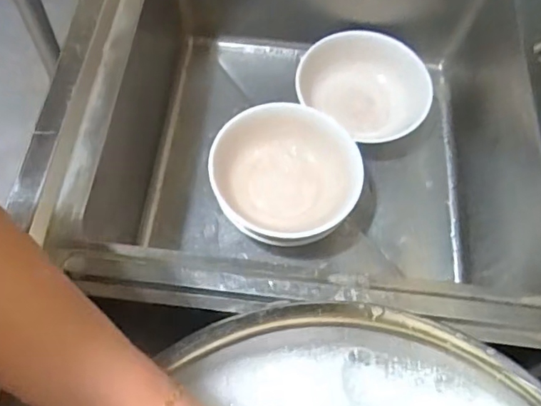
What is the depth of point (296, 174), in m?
0.690
